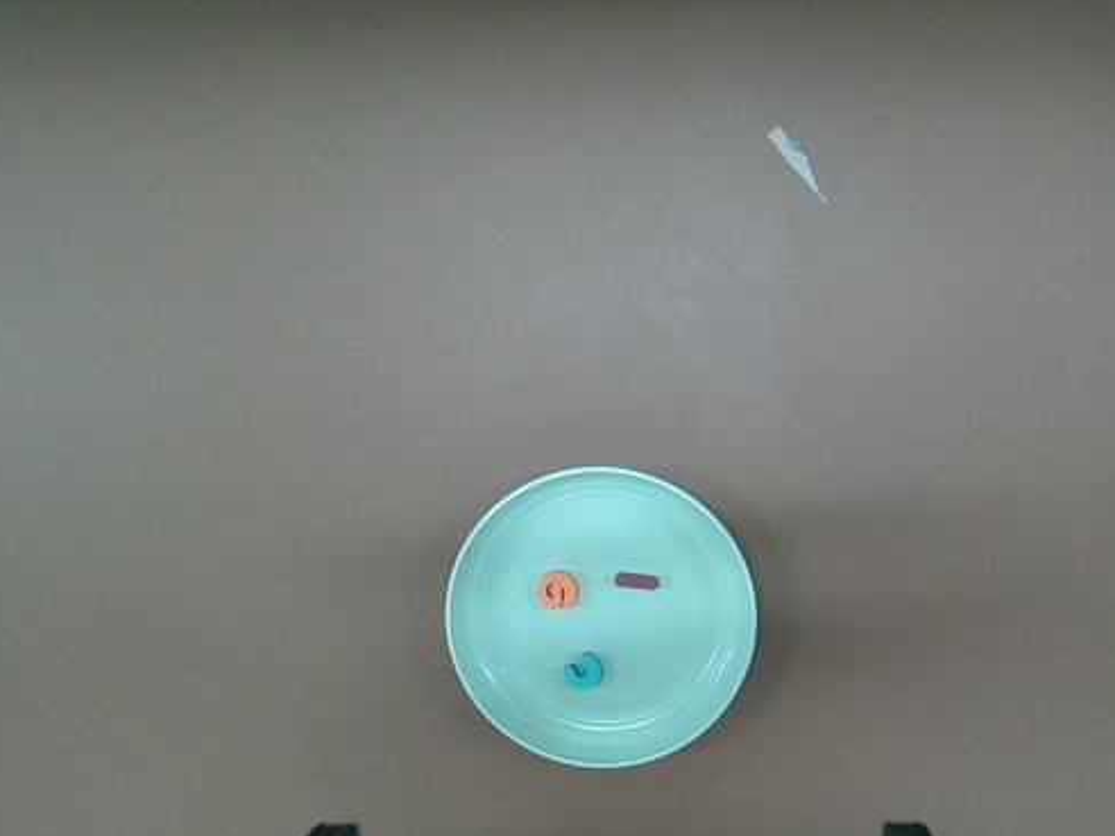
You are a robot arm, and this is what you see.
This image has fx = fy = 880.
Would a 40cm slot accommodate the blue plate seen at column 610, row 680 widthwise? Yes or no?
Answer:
Yes.
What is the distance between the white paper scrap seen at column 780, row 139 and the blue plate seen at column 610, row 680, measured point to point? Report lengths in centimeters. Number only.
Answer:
36.3
